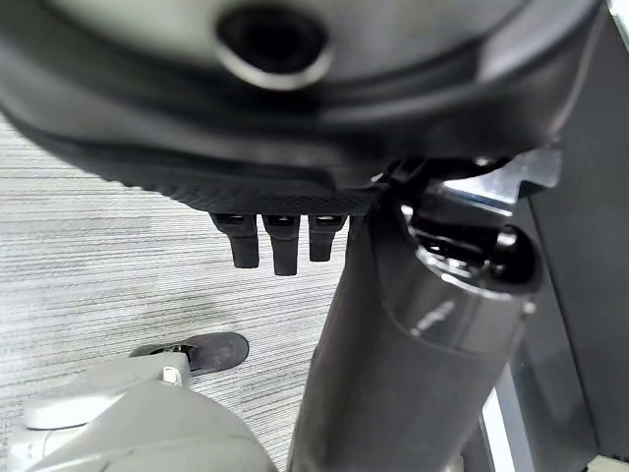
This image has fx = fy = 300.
1. Depth to the spot at pixel column 403, row 379, please. Answer in mm.
63 millimetres
2. Not the pixel distance, the real one: how far is the spot at pixel column 50, row 223 from the spot at pixel column 403, row 379 in mm?
693 millimetres
3. Guess how far the spot at pixel column 450, row 114 is from the lens. Answer in mm.
49 millimetres
4. Taking depth into account, what's the distance between the spot at pixel column 66, row 446 and the spot at pixel column 150, row 261 in mm?
488 millimetres
5. Which of the spot at pixel column 66, row 446 and the spot at pixel column 50, row 223 is the camera farther from?
the spot at pixel column 50, row 223
6. the depth at the spot at pixel column 177, row 276 in mm?
576 millimetres
7. How far is the spot at pixel column 150, row 261 from where the picture was taken in mm?
565 millimetres
